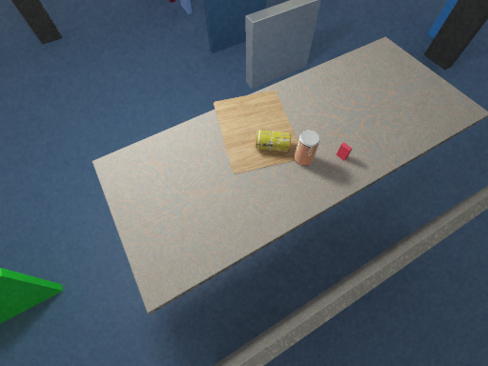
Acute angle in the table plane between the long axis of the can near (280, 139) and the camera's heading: 82 deg
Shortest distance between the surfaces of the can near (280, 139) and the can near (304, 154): 0.9 in
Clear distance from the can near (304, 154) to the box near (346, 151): 3.5 in
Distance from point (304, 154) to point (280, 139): 4.0 in
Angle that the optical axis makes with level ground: 61 deg
